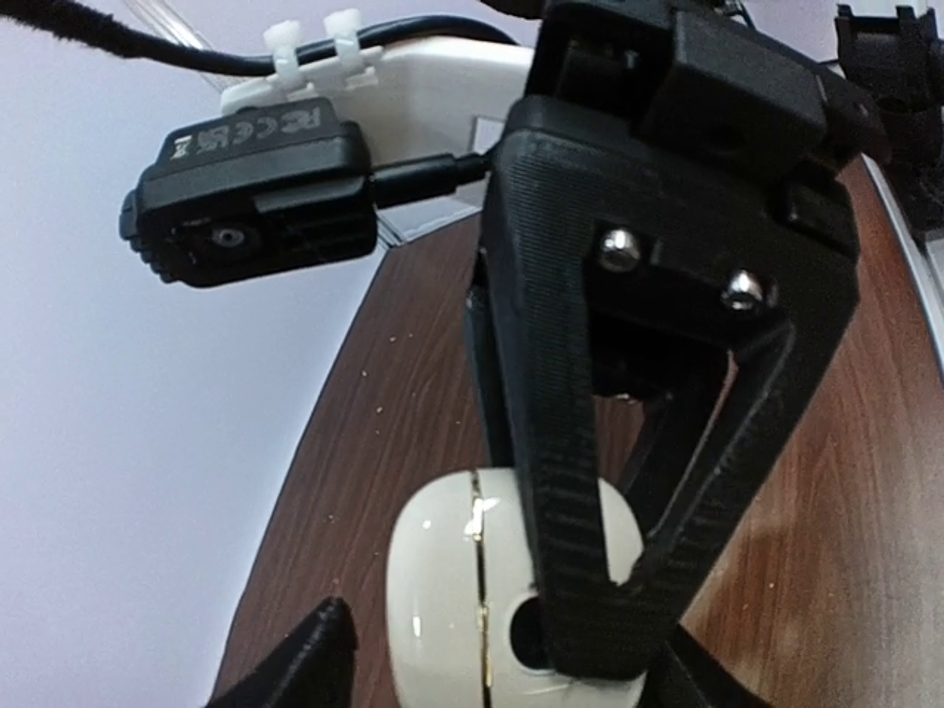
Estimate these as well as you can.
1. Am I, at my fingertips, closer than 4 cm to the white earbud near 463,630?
Yes
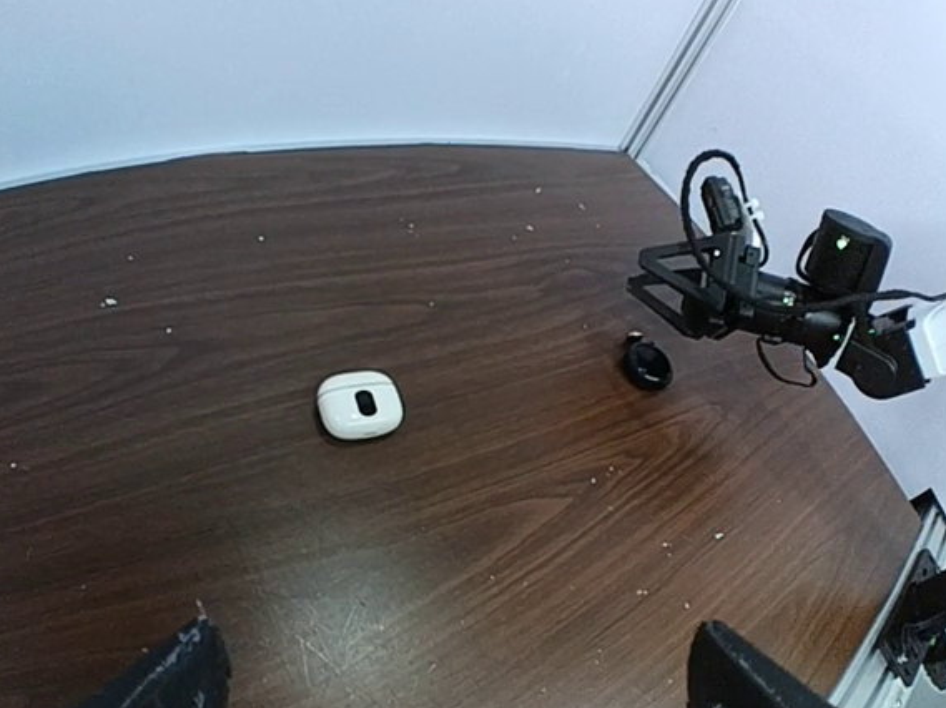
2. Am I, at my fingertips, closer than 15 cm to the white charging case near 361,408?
No
